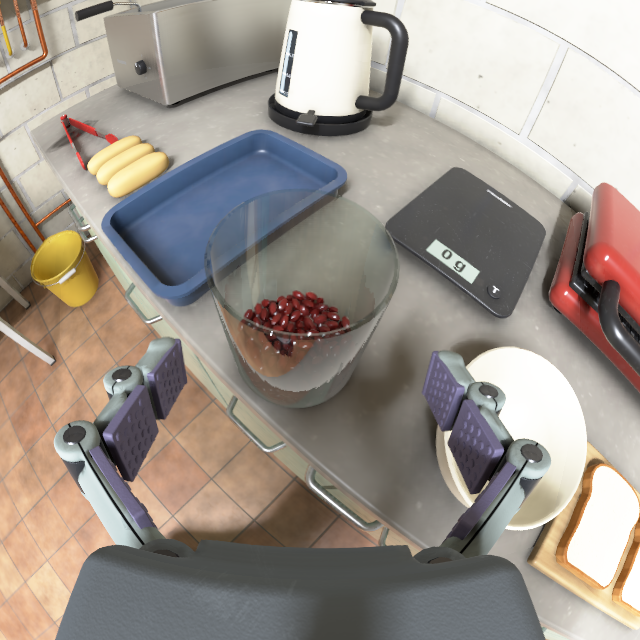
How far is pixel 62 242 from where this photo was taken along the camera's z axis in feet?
3.814

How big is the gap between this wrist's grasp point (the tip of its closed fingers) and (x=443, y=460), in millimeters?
130

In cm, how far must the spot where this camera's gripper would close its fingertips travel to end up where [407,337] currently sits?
18.4

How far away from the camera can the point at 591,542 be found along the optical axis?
0.597 feet

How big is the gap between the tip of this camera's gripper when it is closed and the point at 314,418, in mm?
131

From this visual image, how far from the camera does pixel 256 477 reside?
1.016 metres

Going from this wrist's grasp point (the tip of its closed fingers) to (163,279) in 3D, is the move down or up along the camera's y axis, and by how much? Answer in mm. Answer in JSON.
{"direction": "up", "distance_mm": 60}

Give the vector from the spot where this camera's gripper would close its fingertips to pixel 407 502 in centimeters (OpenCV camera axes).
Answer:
(7.5, 12.4, 8.9)

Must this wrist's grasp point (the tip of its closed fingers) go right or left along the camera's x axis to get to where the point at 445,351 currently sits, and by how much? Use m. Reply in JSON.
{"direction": "right", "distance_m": 0.059}

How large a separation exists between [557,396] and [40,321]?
71.41 inches

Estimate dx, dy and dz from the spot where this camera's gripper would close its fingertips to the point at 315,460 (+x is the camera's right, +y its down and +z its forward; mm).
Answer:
(2, 89, 102)

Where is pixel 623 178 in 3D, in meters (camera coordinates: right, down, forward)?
(0.516, -0.240, 0.355)

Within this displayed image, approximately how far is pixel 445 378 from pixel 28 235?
183.1 centimetres

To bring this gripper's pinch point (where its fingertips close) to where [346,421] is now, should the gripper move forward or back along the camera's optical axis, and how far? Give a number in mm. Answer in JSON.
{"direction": "forward", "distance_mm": 119}

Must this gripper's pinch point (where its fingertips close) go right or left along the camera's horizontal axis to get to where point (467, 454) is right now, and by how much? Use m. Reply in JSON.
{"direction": "right", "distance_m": 0.056}

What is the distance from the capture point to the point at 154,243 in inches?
12.75

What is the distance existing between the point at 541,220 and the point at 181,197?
20.66 inches

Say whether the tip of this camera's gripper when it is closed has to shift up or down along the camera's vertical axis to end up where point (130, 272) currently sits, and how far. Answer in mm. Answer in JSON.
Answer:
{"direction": "up", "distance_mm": 70}

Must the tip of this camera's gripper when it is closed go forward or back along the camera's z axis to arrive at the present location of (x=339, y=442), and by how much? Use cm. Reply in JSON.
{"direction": "forward", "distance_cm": 11.0}

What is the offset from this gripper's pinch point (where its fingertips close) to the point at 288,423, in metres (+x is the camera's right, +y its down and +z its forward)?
(-0.019, 0.062, 0.114)
